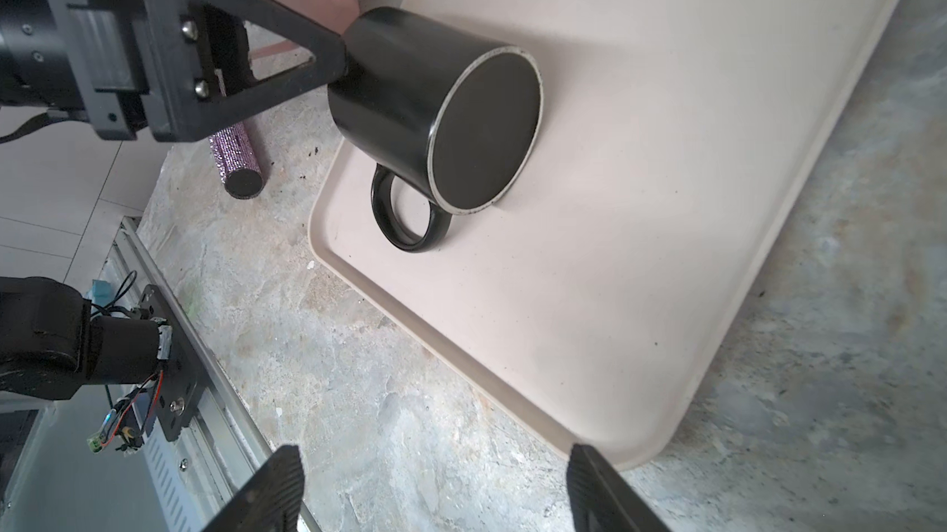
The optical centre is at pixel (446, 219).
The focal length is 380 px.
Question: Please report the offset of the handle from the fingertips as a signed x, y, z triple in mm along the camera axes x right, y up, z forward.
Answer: (-24, 64, 158)

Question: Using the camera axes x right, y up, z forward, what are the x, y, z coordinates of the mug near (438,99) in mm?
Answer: (3, 63, 166)

